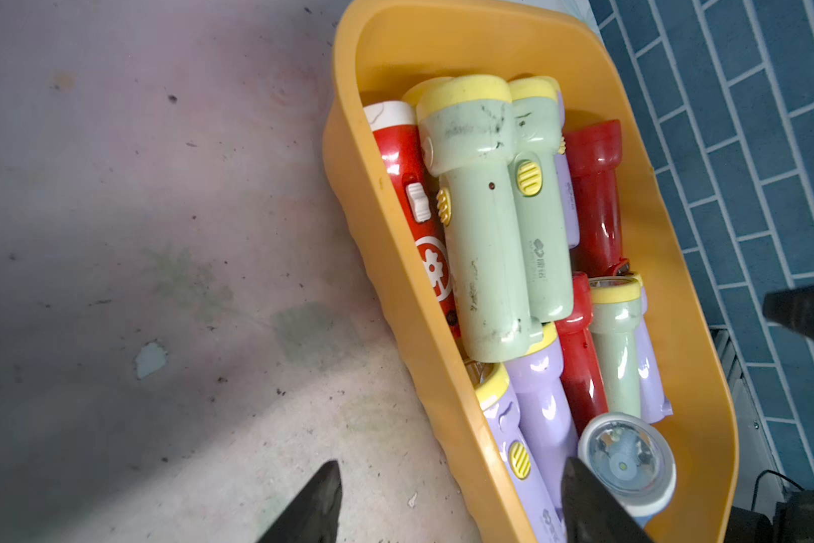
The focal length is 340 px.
In my own camera frame, to point at the yellow tray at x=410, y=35 I have to go up.
The Euclidean distance from the gripper fingertips to the red flashlight at x=390, y=117 is 5.4 inches.
The fingertips would draw level with the yellow tray after a forward move of 5.1 inches.
The arm's lateral step to align the jaws with the yellow tray is 0.8 inches left.
